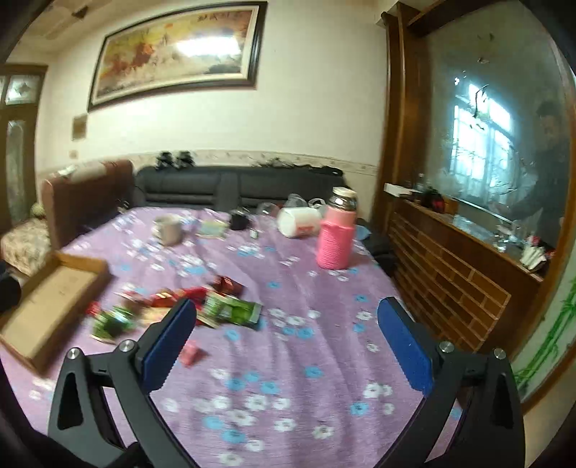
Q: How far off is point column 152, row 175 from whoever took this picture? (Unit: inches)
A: ~60.5 in
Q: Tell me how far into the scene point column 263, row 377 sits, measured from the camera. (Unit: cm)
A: ~24.1 cm
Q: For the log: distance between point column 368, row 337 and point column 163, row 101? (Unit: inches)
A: ~86.9 in
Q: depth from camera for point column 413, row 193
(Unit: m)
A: ~1.127 m
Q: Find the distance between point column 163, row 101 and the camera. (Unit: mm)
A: ~1501 mm
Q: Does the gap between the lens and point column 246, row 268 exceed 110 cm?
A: No
